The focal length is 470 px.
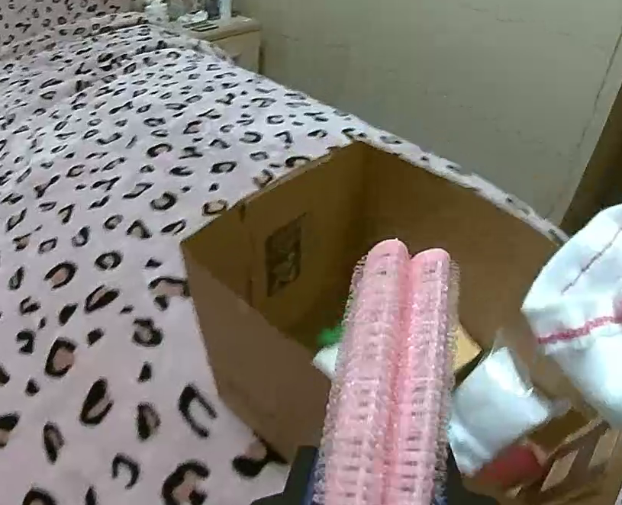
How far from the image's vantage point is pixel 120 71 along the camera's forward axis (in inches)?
35.15

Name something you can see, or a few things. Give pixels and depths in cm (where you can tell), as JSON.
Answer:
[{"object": "pink hair roller clip", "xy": [389, 406], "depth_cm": 9.3}, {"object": "bed", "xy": [4, 254], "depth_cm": 46.1}, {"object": "open cardboard box", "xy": [248, 300]}]

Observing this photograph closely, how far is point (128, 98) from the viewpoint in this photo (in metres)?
0.785

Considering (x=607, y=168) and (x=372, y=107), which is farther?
(x=372, y=107)

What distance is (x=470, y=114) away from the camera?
3.734 feet

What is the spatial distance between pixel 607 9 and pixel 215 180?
838 millimetres

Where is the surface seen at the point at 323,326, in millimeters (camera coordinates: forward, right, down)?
(390, 10, 62)

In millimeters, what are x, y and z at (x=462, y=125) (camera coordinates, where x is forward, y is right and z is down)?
(1176, 389, -350)

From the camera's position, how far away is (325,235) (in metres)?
0.321

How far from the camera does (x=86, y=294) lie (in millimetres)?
406

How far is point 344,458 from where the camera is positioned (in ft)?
0.284

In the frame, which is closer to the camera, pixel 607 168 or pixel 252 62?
pixel 607 168

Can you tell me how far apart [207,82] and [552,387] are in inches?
30.00

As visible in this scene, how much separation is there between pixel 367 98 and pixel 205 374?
124.0cm

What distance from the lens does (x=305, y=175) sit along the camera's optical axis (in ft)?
0.896

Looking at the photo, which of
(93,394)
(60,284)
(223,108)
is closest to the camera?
(93,394)

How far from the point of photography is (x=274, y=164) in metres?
0.573

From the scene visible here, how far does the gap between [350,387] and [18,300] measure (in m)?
0.435
